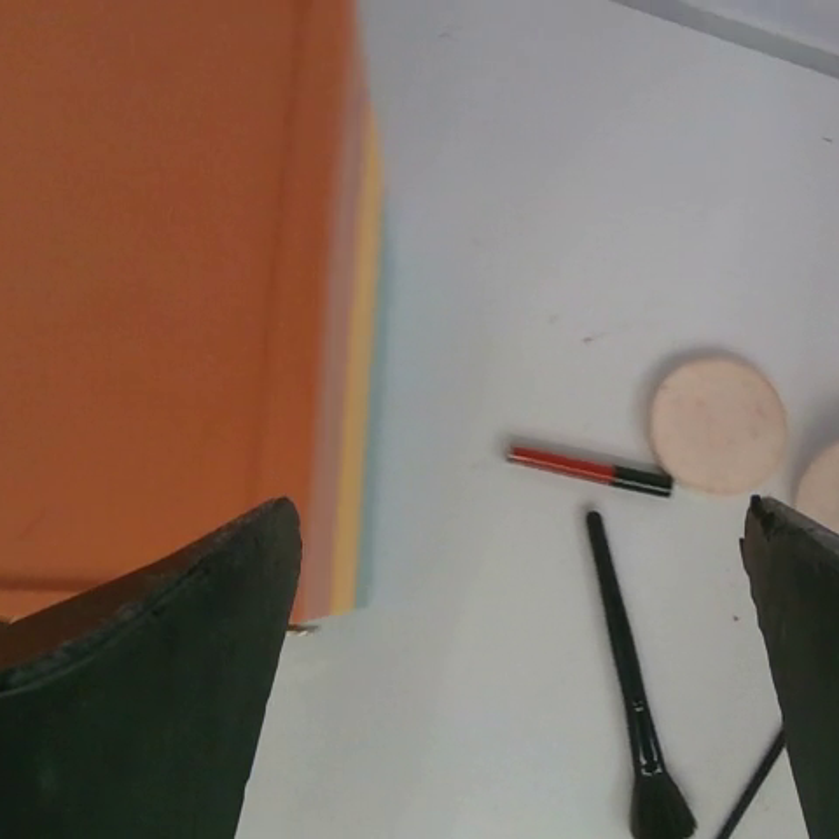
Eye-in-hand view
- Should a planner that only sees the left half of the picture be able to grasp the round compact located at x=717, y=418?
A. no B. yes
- A.
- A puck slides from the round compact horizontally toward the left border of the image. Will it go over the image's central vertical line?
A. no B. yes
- B.
